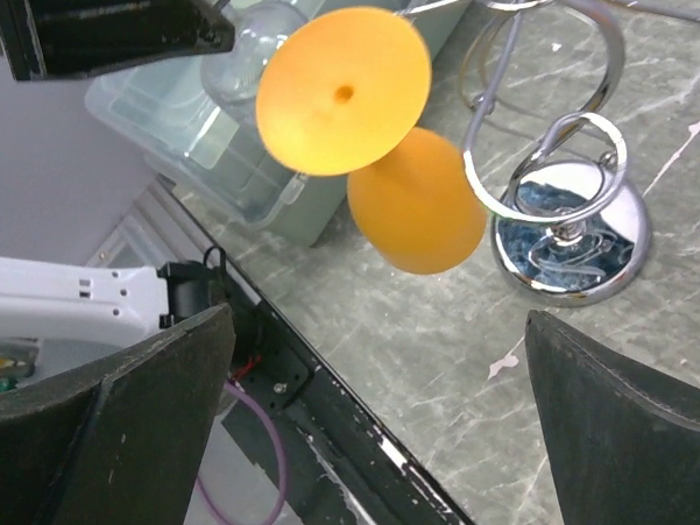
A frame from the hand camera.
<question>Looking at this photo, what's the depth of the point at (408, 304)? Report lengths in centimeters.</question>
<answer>Maybe 52.9 centimeters.</answer>
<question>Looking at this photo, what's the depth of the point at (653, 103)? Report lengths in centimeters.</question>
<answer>Maybe 48.0 centimeters.</answer>
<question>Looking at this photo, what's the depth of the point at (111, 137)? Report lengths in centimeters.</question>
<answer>Maybe 67.8 centimeters.</answer>
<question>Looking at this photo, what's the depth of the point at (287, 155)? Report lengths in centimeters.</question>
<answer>Maybe 20.5 centimeters.</answer>
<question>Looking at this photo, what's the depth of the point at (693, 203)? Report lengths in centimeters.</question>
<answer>Maybe 43.7 centimeters.</answer>
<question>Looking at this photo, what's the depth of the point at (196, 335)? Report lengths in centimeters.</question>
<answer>Maybe 12.6 centimeters.</answer>
